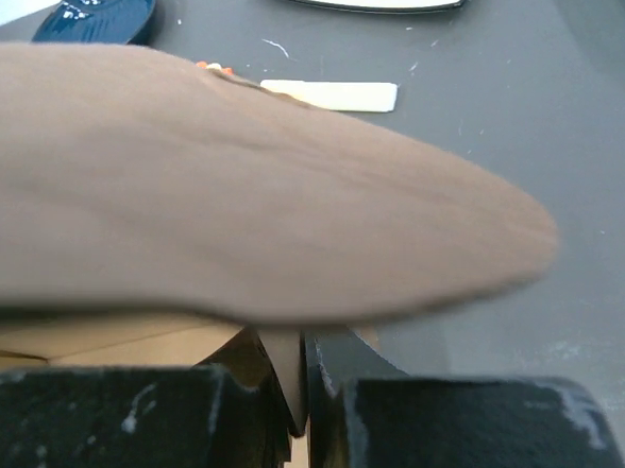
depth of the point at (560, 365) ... 9 inches
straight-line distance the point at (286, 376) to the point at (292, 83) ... 12 inches
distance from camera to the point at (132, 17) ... 17 inches
